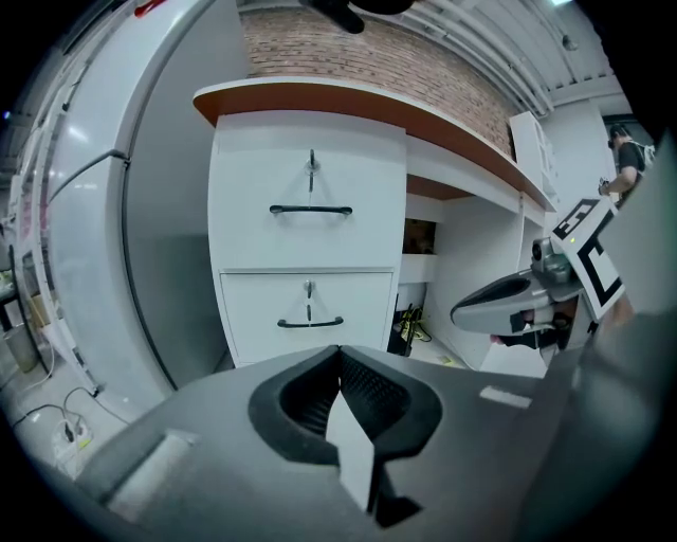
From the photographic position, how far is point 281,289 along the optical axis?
0.816 ft

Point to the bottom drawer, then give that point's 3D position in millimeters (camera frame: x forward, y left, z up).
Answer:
(308,308), at (261, 53, -67)

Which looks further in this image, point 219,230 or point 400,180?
point 400,180

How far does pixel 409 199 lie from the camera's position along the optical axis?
0.69m

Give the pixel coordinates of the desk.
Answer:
(348, 103)

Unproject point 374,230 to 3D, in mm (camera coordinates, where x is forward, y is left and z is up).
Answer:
(243, -55, 60)

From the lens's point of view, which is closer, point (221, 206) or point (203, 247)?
point (221, 206)

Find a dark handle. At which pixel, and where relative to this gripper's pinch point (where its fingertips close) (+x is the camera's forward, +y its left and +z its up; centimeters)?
(310, 211), offset (9.4, 4.7, 12.9)

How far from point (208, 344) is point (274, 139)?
60.6 cm

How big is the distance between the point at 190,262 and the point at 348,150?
1.695 feet

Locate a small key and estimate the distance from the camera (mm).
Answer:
[312, 161], 188 mm

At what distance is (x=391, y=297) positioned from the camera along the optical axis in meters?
0.29

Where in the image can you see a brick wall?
(348,48)

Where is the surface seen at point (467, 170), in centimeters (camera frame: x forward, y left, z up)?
(27.1, -28.6, 22.0)

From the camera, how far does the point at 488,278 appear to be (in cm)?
49.7

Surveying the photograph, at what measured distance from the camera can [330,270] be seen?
0.819 ft

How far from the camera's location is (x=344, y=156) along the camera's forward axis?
8.14 inches

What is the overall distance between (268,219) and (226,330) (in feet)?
0.70

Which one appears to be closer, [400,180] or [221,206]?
[221,206]

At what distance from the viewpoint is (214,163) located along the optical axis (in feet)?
0.56

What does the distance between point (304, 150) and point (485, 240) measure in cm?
70.8

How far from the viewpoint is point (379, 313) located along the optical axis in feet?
0.98
